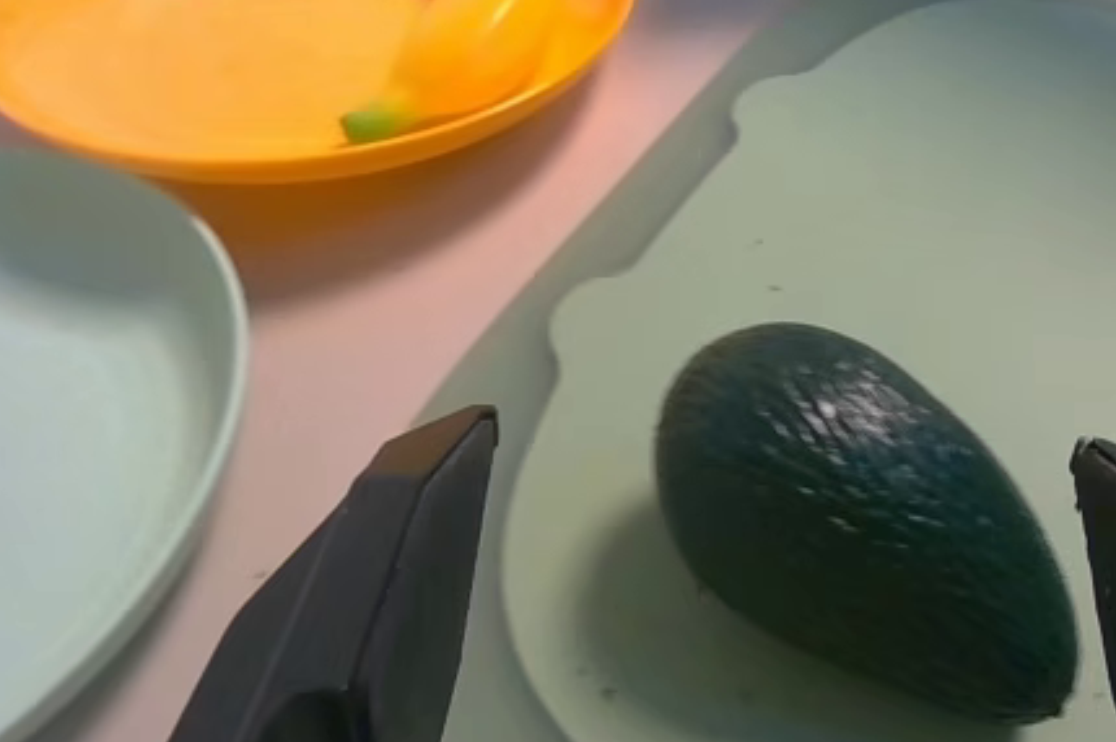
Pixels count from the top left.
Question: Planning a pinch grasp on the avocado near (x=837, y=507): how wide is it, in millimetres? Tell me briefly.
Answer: Width-wise, the avocado near (x=837, y=507) comes in at 48 millimetres.

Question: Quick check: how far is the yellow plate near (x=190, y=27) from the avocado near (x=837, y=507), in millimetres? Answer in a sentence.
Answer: A string stretched from the yellow plate near (x=190, y=27) to the avocado near (x=837, y=507) would measure 302 millimetres.

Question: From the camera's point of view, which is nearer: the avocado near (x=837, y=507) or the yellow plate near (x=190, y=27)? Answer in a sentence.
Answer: Comparing the avocado near (x=837, y=507) and the yellow plate near (x=190, y=27), the smaller distance from the camera belongs to the avocado.

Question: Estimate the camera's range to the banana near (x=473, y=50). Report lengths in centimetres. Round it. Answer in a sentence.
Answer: The range from the camera to the banana near (x=473, y=50) is 30 centimetres.

